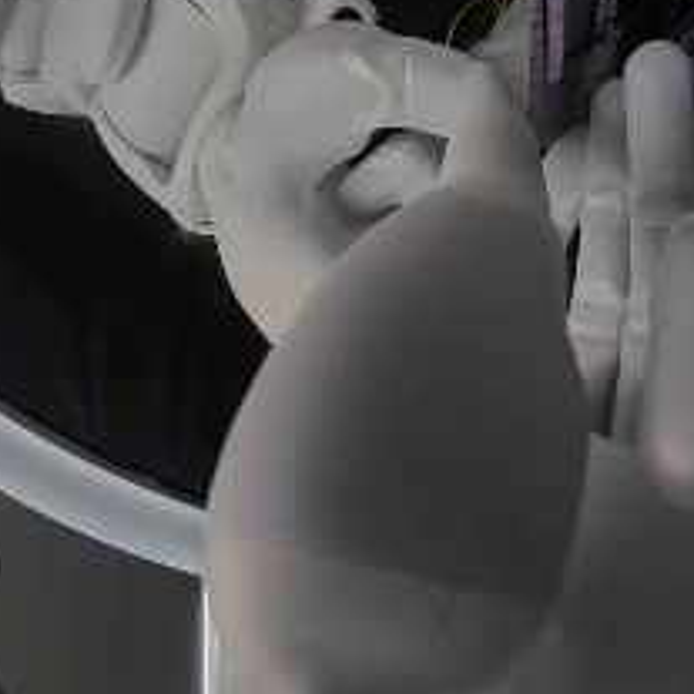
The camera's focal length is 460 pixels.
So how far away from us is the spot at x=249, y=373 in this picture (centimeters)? 150.3
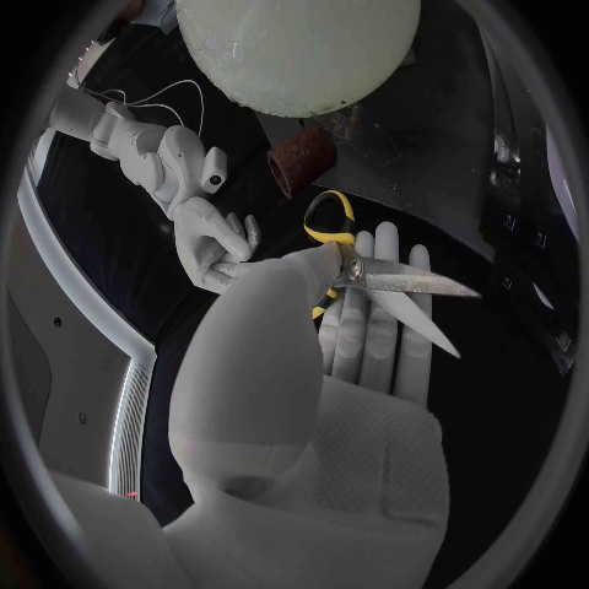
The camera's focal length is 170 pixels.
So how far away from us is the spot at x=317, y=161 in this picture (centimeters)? 25.3
